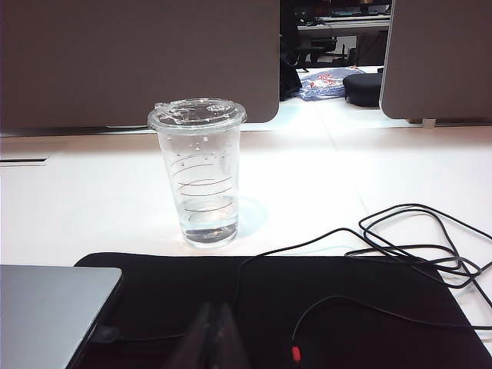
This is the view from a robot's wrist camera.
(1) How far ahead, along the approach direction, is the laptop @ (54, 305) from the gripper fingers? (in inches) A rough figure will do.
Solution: 5
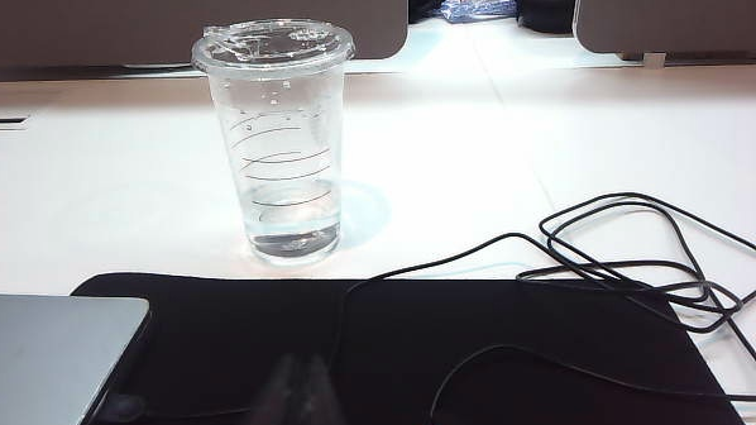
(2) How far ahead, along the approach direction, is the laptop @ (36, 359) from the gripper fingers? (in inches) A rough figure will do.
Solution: 5
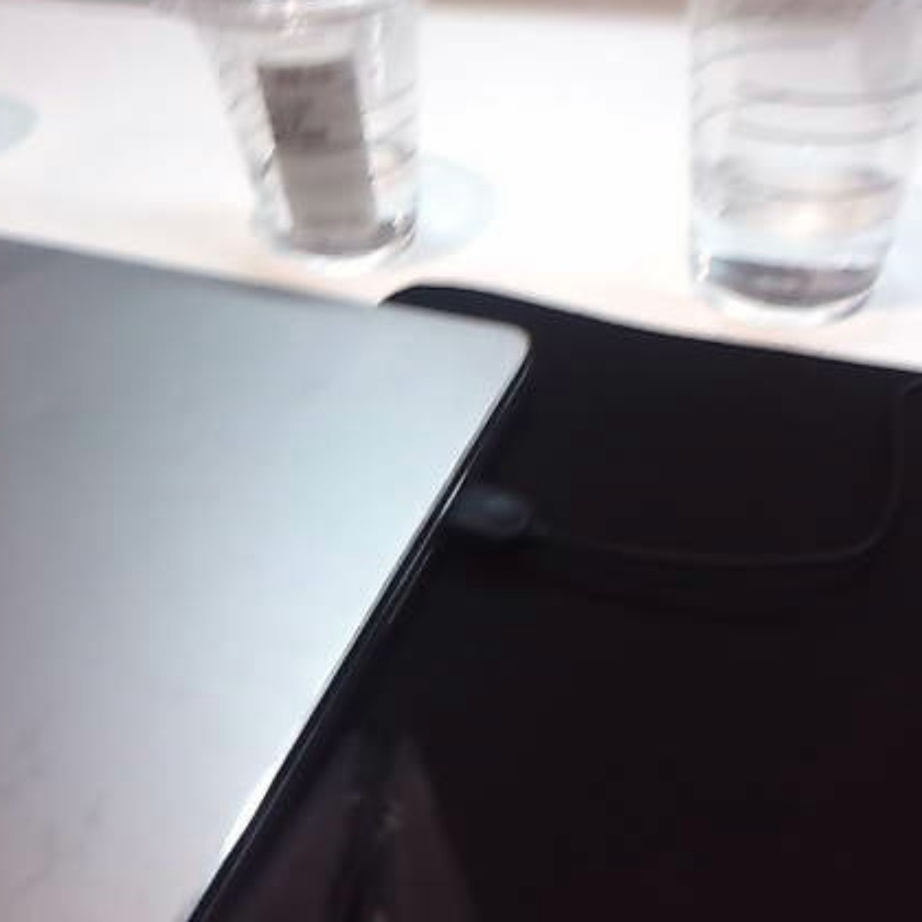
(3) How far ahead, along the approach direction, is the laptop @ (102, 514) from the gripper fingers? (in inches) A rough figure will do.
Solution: 5
